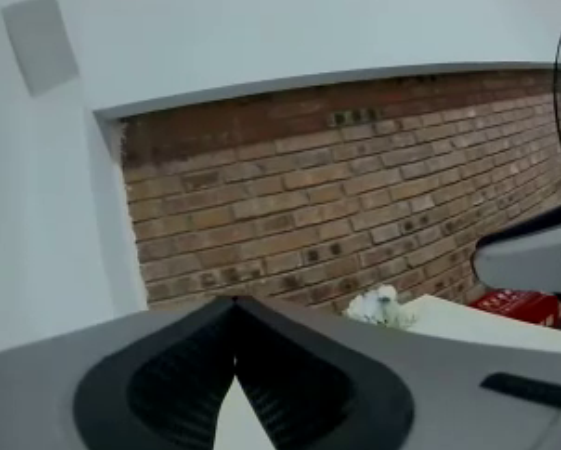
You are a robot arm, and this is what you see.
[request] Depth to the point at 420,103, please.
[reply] 100.7 cm.
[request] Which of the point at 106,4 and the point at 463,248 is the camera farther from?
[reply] The point at 463,248.
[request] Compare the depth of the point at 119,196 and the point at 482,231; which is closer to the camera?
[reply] The point at 119,196.
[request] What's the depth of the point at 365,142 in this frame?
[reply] 93.7 cm.
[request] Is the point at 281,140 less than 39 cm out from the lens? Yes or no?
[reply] No.
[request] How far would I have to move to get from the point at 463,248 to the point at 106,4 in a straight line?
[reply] 149.5 cm.
